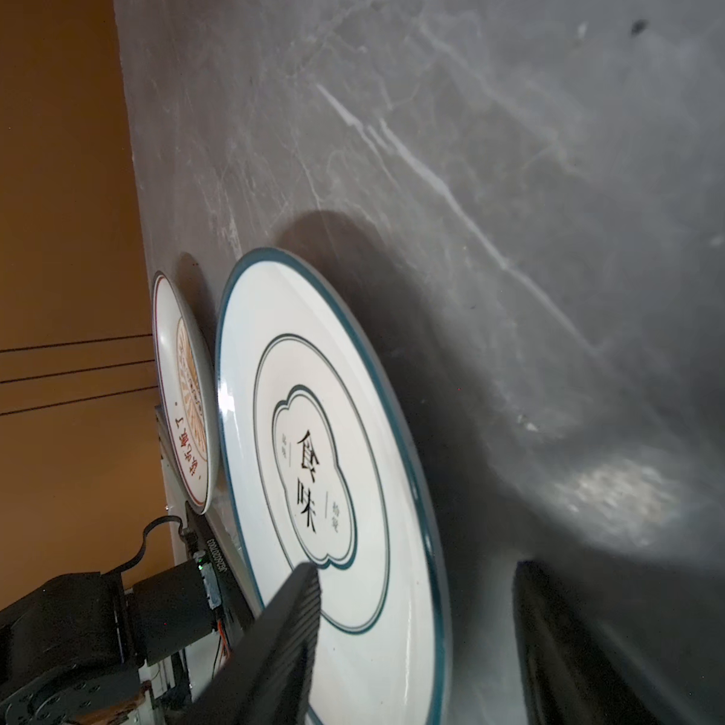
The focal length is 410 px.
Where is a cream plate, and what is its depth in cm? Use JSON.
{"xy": [193, 461], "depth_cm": 35.5}
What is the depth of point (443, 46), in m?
0.094
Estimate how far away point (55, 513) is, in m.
0.546
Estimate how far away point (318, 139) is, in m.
0.142
